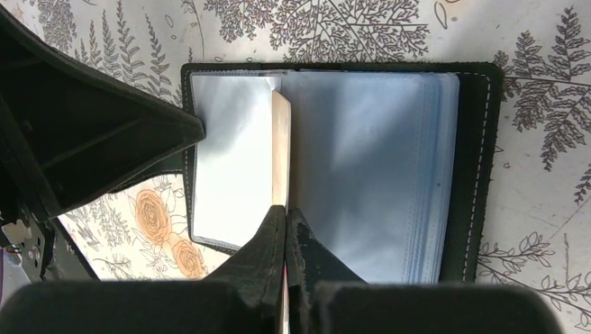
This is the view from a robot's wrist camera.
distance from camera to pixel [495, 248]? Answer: ~13.8 cm
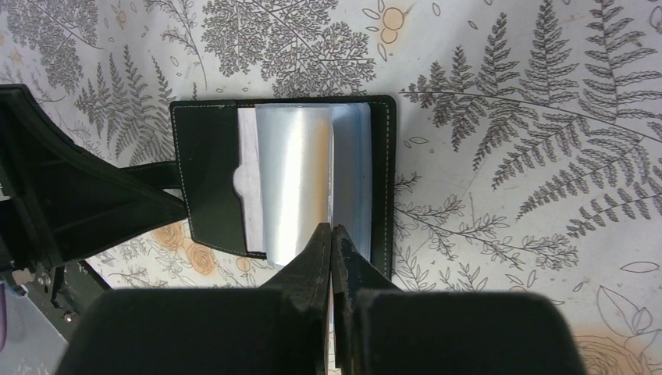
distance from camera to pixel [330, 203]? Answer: ~16.6 cm
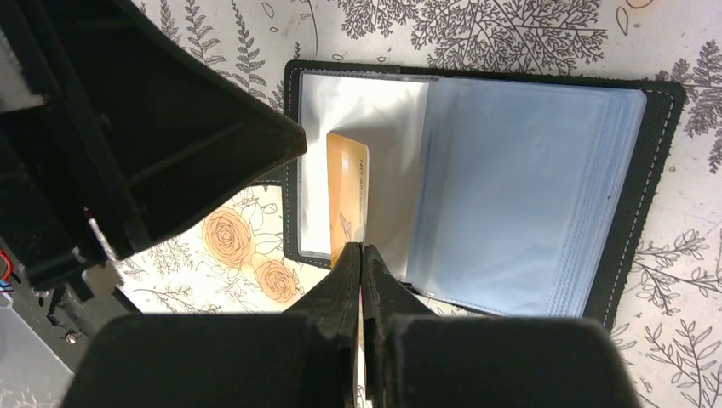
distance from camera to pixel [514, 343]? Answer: ~3.2 cm
